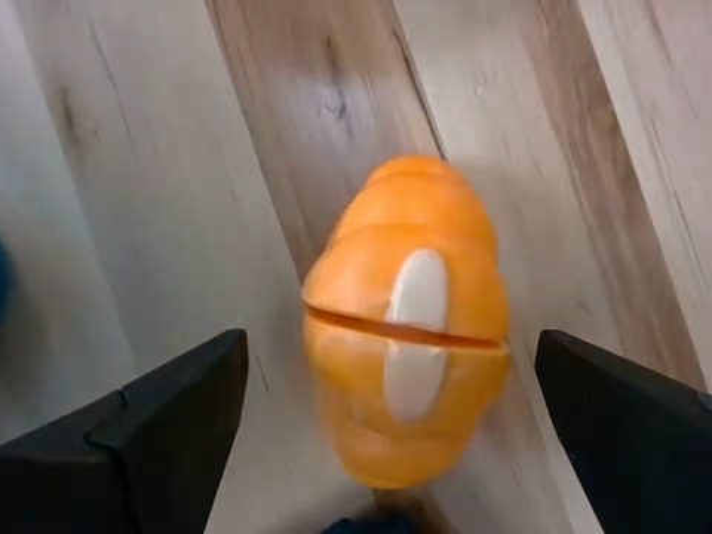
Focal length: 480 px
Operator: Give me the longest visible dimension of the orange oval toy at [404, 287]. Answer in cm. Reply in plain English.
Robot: Approximately 6.5 cm.
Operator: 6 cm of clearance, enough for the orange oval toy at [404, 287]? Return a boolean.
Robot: true
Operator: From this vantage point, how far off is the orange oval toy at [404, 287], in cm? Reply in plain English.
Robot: Close to 8.5 cm.
